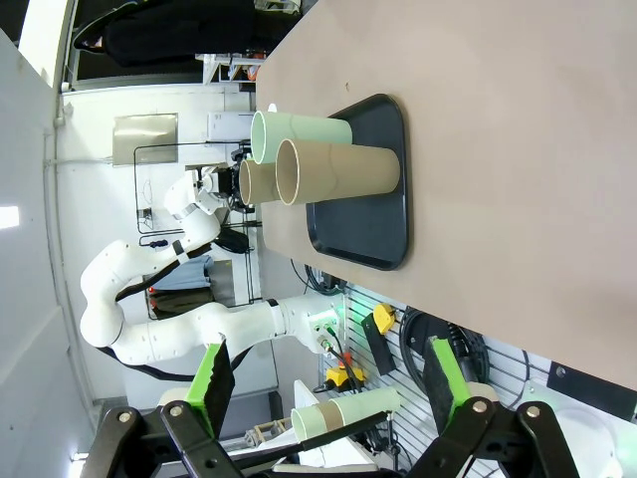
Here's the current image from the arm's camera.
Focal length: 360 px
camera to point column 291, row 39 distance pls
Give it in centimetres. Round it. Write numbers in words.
Eighty centimetres
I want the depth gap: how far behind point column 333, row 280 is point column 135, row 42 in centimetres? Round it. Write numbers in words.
Eighty centimetres
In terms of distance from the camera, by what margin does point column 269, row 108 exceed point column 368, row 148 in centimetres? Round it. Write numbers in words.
Fifty-one centimetres
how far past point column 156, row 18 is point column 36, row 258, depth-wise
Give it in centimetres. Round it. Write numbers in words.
One hundred twenty centimetres
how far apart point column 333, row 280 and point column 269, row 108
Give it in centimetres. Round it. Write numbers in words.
Fifty-four centimetres
